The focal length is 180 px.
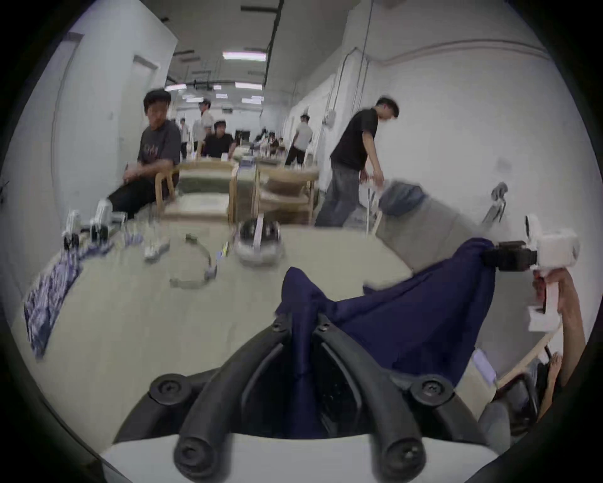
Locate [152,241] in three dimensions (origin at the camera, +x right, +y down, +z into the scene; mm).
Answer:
(-672, -5, 623)

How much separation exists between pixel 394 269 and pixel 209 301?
80.6 cm

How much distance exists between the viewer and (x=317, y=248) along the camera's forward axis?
844 mm

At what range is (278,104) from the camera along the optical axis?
5441 mm

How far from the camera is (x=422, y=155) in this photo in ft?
6.434

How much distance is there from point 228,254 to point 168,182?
2.990ft

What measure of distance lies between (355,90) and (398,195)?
3.349 m

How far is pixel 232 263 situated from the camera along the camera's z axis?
62.9 centimetres

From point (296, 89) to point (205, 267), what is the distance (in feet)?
24.877

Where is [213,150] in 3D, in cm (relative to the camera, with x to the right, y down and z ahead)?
(-151.0, -156.1, 255.0)

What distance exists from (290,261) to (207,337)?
431mm

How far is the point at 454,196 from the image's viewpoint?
1.561 metres

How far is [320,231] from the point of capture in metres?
1.011

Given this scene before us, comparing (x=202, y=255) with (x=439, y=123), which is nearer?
(x=202, y=255)

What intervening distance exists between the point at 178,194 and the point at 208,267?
3.396ft

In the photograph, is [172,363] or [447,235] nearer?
[172,363]

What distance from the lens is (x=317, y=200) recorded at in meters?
2.091

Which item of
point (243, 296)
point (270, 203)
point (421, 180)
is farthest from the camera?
point (421, 180)

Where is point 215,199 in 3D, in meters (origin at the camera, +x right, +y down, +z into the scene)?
(-0.658, -0.327, 1.236)

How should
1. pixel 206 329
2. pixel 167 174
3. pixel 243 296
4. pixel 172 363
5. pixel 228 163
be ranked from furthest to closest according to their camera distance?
pixel 228 163, pixel 167 174, pixel 243 296, pixel 206 329, pixel 172 363

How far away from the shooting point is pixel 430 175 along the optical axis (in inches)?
74.18

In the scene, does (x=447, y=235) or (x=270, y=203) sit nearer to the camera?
(x=447, y=235)

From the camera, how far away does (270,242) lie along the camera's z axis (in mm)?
687
